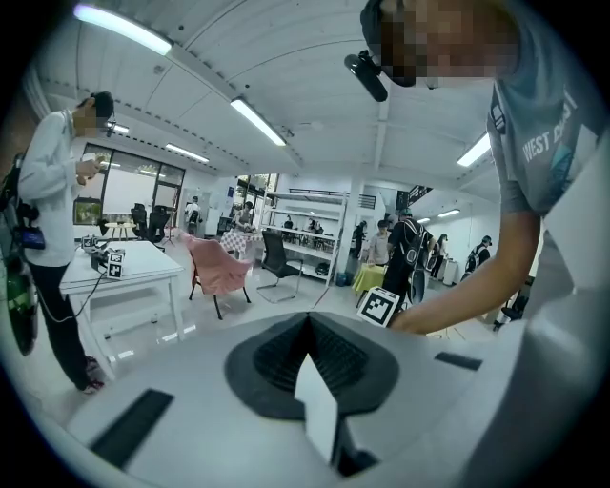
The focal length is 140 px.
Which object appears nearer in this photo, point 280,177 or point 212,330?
point 212,330

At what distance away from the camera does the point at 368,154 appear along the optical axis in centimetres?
262.8

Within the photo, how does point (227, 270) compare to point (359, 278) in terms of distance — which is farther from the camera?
point (359, 278)

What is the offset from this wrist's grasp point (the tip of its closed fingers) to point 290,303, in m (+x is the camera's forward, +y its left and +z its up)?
(1.893, 0.231, -0.810)

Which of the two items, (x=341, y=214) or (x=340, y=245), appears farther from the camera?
(x=340, y=245)

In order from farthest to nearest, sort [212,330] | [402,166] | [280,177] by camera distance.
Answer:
[280,177] → [402,166] → [212,330]

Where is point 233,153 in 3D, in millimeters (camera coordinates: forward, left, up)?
(3446, 2066, 2593)

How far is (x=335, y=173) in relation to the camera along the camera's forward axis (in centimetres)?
334.3

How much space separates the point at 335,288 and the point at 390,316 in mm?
2754

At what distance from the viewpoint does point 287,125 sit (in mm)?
2130

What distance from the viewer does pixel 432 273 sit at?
3.69 meters

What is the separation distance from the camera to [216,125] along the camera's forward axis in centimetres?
210.5

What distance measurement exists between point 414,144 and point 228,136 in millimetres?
3761

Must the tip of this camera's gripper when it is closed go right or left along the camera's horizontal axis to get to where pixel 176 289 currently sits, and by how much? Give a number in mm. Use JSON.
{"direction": "left", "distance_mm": 705}

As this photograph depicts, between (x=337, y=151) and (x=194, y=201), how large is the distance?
457.3cm

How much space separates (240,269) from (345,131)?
2.71m

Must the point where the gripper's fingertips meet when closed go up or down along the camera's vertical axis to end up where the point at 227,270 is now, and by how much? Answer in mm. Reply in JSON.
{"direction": "down", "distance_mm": 208}

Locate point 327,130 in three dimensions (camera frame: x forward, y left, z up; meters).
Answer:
(2.129, -0.386, 2.027)

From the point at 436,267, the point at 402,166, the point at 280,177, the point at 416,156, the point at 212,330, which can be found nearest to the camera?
the point at 212,330

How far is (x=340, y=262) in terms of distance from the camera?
11.077ft

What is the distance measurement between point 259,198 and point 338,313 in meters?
4.82

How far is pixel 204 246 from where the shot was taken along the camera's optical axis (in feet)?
3.70

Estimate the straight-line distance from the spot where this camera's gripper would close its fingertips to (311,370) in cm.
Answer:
134.6

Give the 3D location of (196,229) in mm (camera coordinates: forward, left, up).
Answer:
(4032, 3550, 503)

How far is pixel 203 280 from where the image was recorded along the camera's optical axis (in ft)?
4.18

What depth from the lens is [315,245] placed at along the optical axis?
375.3 centimetres

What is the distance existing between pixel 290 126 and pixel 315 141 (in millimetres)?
619
